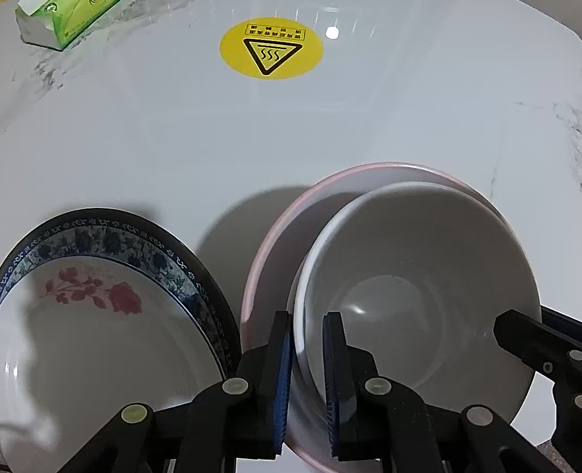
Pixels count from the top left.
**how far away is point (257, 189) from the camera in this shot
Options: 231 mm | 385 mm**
231 mm

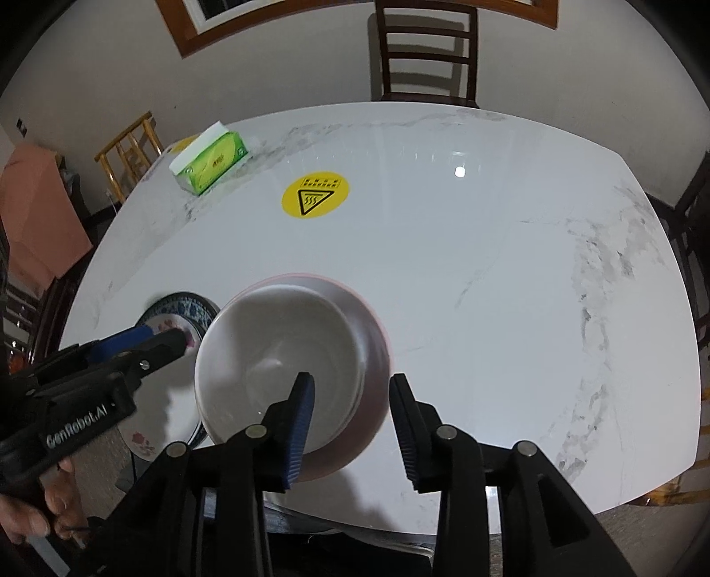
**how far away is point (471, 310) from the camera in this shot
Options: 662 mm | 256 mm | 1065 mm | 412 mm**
256 mm

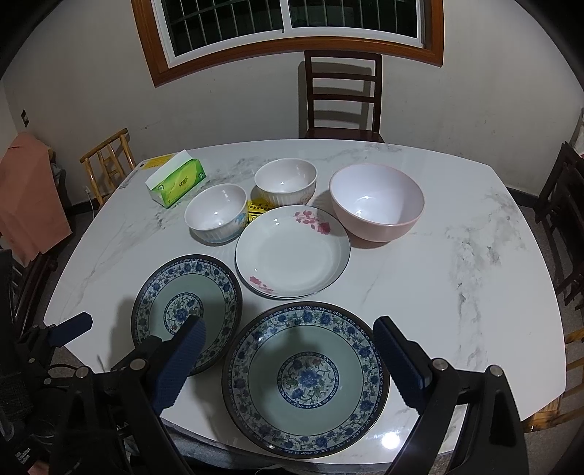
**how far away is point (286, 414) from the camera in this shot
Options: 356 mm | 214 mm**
214 mm

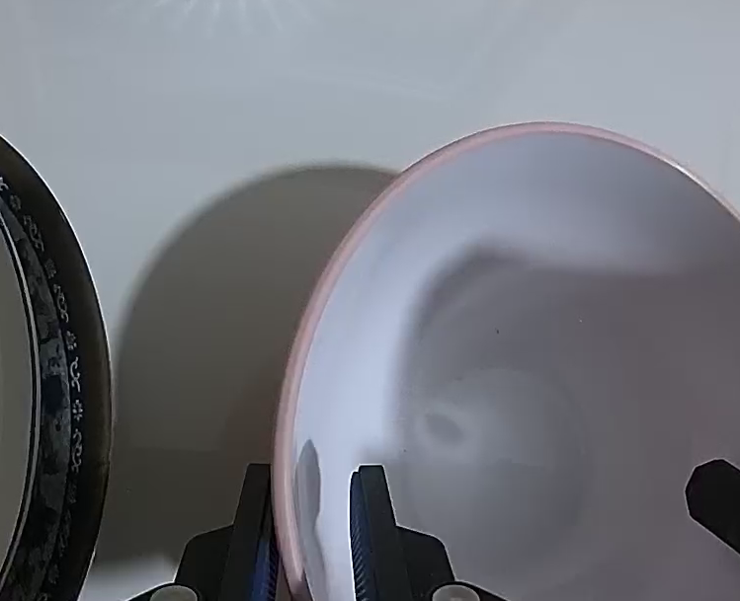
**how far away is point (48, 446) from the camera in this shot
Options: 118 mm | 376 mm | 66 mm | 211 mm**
118 mm

